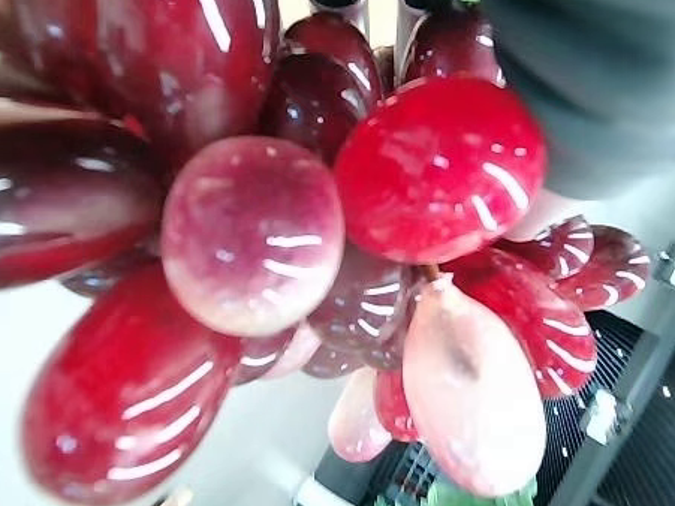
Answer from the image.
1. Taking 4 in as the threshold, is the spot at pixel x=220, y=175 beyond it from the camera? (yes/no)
no
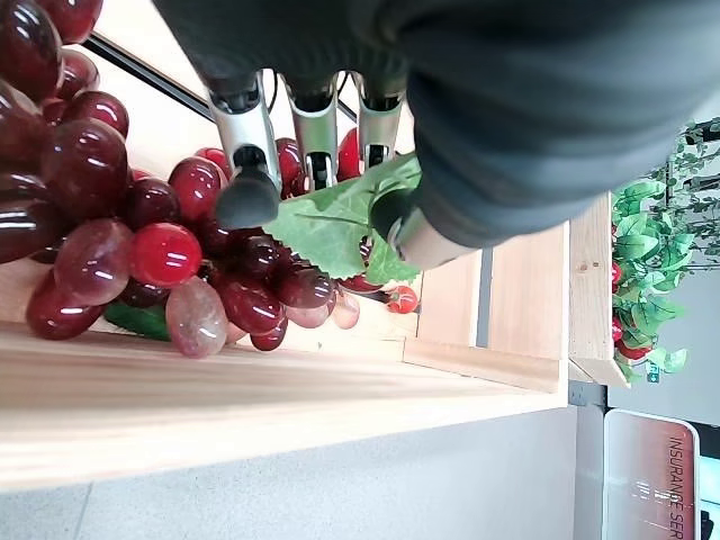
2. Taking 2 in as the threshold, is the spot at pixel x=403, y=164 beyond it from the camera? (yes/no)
yes
